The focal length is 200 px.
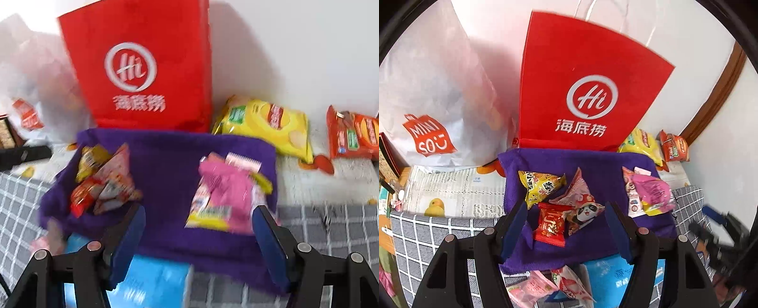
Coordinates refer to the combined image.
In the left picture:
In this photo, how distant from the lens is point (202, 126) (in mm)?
325

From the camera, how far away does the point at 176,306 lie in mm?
143

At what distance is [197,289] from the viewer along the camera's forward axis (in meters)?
0.20

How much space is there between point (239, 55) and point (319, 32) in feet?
0.56

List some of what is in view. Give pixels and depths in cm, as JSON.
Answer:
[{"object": "blue pack", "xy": [149, 294], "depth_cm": 15.1}, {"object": "pink packet", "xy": [226, 192], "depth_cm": 20.9}, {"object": "white wall", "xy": [305, 20], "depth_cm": 24.5}, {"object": "red paper bag", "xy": [144, 58], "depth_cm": 25.0}, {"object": "orange chips bag", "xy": [359, 135], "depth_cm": 29.6}, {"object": "yellow chips bag", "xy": [270, 122], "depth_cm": 33.0}]

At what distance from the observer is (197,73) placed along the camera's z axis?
9.90 inches

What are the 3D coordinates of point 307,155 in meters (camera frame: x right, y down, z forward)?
(0.212, 0.002, 0.306)

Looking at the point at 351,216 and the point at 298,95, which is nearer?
the point at 351,216

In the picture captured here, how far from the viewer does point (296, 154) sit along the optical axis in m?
0.31

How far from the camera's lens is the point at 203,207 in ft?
0.74

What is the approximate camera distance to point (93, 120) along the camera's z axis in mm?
388

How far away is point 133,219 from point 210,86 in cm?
31.3

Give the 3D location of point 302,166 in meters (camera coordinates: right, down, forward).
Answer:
(0.203, 0.022, 0.309)

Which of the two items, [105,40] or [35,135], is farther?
[35,135]

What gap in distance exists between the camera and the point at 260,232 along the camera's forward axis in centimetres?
9.5

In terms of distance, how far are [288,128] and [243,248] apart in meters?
0.23

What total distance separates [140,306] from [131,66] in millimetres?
303

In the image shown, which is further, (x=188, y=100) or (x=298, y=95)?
(x=298, y=95)
